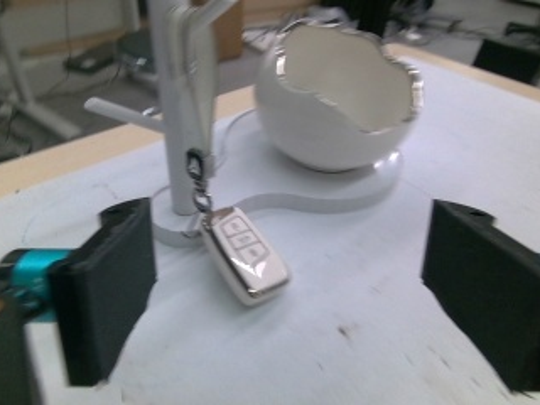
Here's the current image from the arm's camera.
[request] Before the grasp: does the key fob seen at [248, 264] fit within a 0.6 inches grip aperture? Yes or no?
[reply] no
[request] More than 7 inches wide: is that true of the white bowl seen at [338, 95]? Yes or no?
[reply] no
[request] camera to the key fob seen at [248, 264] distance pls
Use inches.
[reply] Depth: 8.9 inches.
